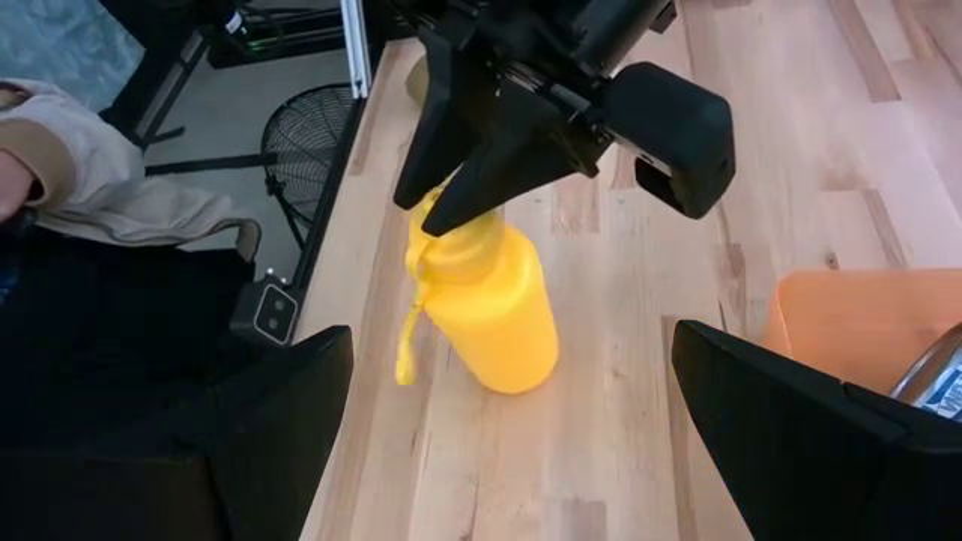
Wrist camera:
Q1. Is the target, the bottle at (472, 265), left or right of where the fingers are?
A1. Left, no doubt.

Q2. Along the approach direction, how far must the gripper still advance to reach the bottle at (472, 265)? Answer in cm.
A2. The bottle at (472, 265): 13.1 cm.

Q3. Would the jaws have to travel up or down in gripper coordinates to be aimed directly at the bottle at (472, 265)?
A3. The gripper should go down.

